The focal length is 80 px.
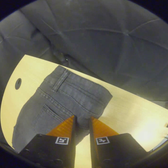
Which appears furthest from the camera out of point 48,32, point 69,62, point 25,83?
point 69,62

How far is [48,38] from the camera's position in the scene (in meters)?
0.443

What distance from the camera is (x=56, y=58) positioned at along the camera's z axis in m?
0.722

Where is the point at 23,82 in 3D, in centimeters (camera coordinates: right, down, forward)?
(-24.6, -1.1, 24.0)

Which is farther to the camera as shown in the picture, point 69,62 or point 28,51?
point 69,62

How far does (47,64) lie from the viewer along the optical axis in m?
0.230

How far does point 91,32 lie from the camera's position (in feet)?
0.929

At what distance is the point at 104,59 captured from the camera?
443 millimetres

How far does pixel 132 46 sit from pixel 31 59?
1.508 ft

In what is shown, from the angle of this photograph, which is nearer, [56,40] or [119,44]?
[119,44]

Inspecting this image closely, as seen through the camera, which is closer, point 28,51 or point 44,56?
point 28,51

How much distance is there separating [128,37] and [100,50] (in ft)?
0.609

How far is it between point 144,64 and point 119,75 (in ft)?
0.781

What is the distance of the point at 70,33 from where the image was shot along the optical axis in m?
0.334

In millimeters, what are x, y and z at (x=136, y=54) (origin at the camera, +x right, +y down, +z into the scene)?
(259, -167, 286)

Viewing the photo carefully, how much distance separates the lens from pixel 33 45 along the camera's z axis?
0.402 metres

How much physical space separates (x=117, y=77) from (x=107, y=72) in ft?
0.306

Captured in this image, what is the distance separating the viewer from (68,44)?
1.436 feet

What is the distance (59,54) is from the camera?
683 mm

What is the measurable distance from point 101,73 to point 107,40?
34.3 centimetres

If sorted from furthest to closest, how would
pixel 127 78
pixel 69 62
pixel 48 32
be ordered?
pixel 69 62, pixel 127 78, pixel 48 32

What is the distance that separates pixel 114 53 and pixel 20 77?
1.583 ft

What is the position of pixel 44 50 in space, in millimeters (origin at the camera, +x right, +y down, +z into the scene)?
(-330, -326, 535)
